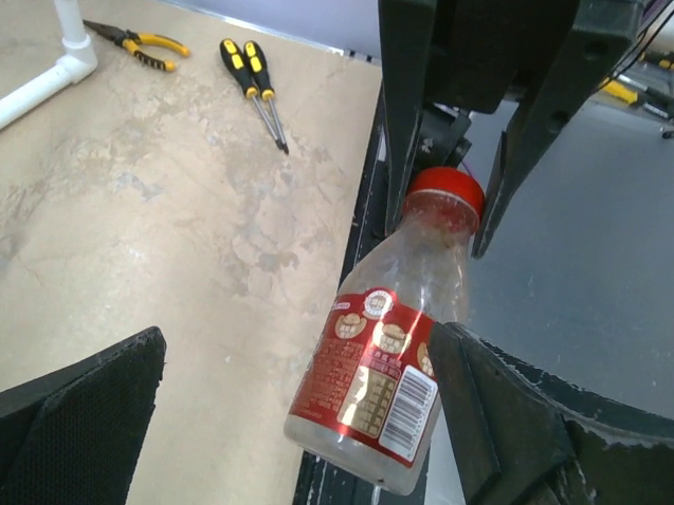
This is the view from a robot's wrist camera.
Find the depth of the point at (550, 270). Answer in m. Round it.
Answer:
0.60 m
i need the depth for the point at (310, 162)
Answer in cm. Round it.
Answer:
62 cm
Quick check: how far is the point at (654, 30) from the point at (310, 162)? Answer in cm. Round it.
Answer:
53 cm
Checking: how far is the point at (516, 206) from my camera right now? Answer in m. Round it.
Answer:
0.65 m
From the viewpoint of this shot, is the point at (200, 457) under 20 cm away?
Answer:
no
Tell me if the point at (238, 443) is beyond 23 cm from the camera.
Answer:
yes
